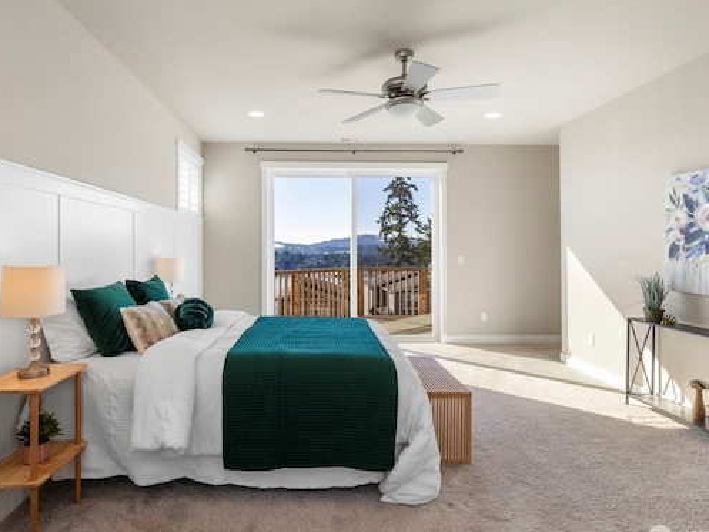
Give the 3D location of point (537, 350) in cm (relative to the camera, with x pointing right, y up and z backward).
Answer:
(229, -106, -562)

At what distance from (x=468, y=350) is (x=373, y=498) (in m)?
3.54

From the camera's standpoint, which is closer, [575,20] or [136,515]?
[136,515]

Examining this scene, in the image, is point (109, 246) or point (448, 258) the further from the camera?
point (448, 258)

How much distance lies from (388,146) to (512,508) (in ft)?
14.7

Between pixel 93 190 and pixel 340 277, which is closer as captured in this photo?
pixel 93 190

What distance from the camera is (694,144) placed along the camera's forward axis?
11.4ft

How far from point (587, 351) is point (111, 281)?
15.1 ft

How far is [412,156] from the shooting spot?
5.76 meters

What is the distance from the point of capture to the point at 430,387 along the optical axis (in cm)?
273

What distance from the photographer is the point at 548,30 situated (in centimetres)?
285

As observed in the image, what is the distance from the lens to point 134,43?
9.15 feet

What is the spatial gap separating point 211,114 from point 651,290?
14.1ft

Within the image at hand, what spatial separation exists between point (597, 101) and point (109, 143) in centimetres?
440

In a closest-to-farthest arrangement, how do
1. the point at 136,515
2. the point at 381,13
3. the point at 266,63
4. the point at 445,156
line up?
the point at 136,515 → the point at 381,13 → the point at 266,63 → the point at 445,156

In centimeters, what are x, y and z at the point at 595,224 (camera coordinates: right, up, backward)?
(245, 43, -456)

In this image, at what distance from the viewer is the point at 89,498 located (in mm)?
2145

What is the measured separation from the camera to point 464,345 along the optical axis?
5.79m

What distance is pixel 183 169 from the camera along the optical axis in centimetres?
471

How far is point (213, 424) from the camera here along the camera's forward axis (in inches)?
86.4

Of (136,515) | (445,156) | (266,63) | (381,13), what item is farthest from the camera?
(445,156)

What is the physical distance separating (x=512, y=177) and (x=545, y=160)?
0.51m

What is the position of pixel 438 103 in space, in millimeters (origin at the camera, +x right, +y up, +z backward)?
(808, 1593, -4186)
